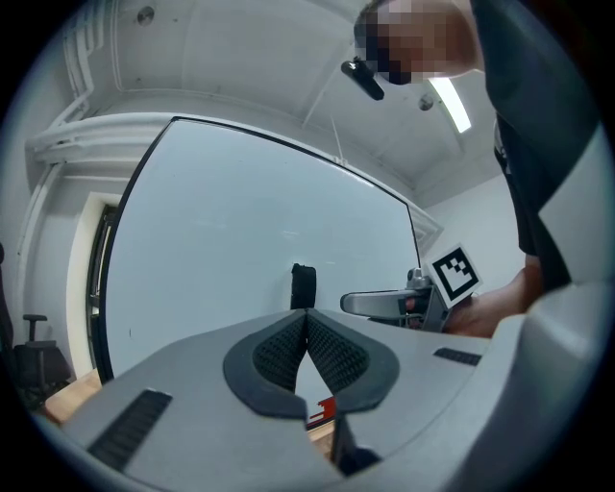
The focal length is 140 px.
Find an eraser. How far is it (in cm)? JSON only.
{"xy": [302, 285], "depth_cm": 31.7}
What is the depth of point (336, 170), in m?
0.54
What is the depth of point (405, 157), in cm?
215.0
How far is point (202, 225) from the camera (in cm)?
27.2
